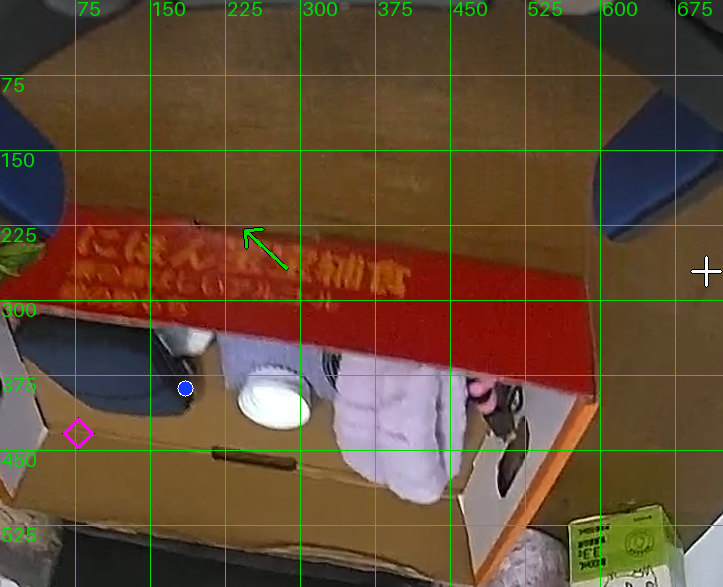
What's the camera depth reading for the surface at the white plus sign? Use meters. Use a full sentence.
The depth of the surface at the white plus sign is 0.380 metres.
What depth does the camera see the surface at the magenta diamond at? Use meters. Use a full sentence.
The surface at the magenta diamond is at a depth of 0.557 metres.
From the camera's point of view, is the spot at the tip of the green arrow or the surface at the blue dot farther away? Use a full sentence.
Of the two, the surface at the blue dot and the spot at the tip of the green arrow, the farther is the surface at the blue dot.
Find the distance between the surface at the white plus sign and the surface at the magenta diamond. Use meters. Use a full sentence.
Going straight from the surface at the white plus sign to the surface at the magenta diamond covers 0.422 metres.
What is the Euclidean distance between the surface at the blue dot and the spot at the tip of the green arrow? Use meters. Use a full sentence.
The distance separating the surface at the blue dot and the spot at the tip of the green arrow is roughly 0.114 metres.
